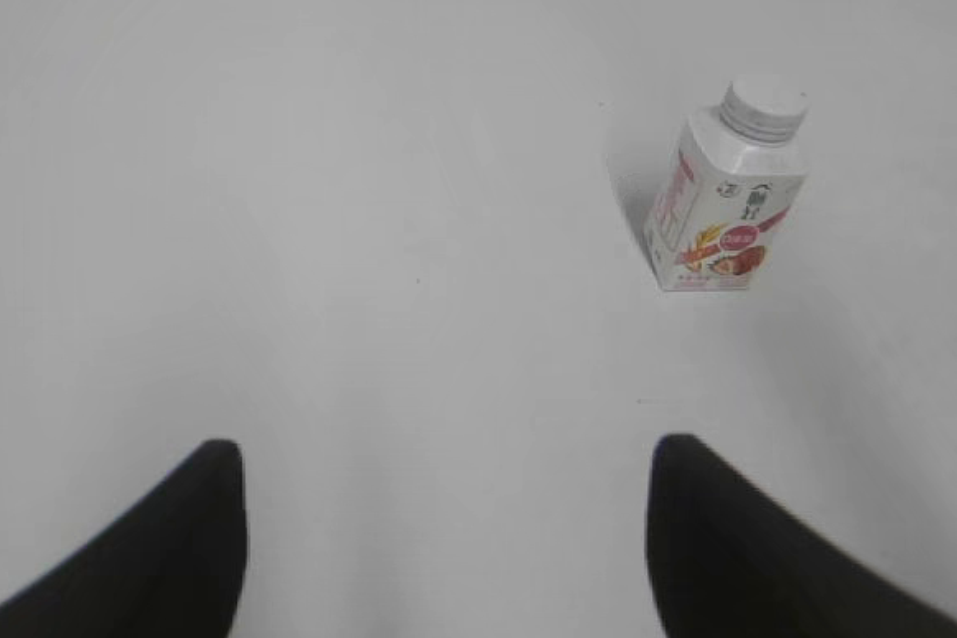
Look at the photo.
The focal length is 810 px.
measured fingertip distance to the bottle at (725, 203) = 29.6 cm.
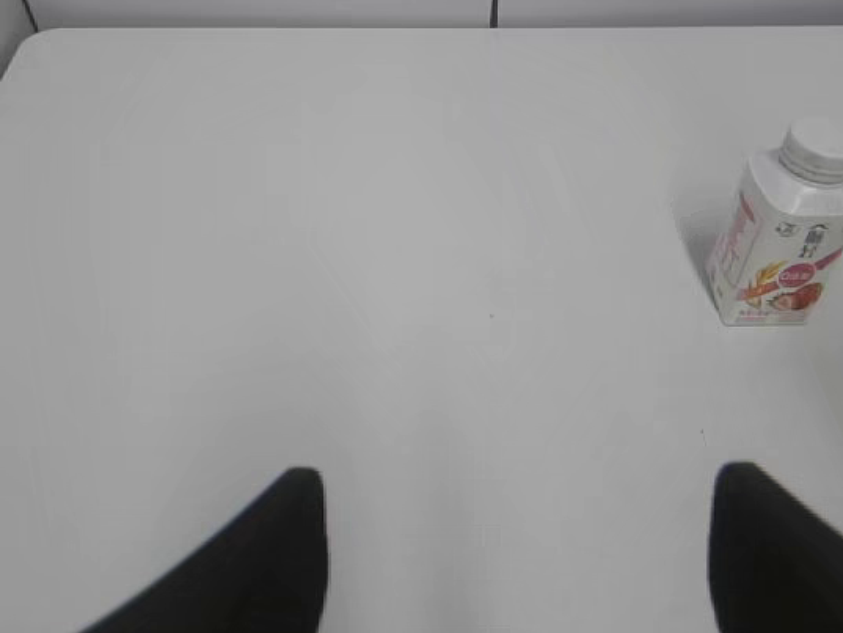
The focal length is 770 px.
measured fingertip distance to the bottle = 29.7 cm.
